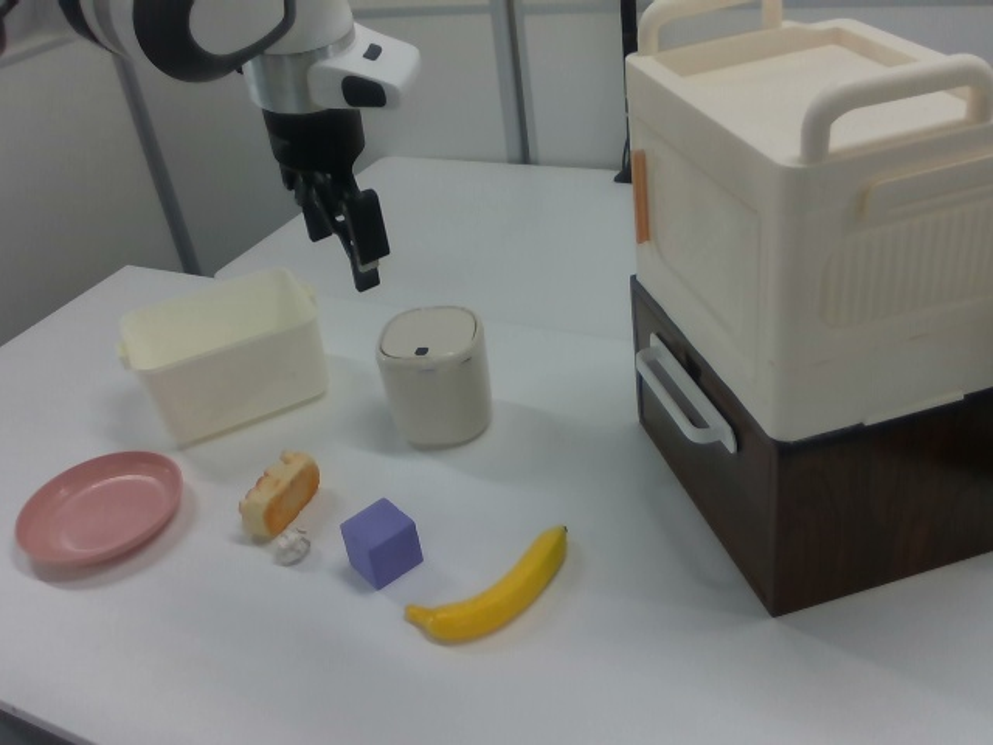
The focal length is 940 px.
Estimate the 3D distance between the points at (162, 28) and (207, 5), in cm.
3.1
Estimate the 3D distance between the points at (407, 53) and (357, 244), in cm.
15.2
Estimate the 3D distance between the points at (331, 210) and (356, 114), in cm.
8.2
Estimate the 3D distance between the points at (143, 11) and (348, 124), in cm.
19.1
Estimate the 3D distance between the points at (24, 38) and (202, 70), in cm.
13.1
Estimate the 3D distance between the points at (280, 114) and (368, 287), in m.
0.163
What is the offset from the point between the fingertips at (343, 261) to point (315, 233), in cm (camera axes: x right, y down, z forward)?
-2.9, -2.8, 1.9
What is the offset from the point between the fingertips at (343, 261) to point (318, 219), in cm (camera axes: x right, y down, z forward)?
-2.5, -4.0, 1.3
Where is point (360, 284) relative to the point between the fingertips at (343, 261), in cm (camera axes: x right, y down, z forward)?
2.1, 2.5, -3.8
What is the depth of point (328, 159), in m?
0.738
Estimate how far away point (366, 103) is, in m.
0.696
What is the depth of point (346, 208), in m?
0.740
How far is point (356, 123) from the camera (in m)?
0.741
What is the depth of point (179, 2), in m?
0.570
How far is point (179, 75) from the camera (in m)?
0.607
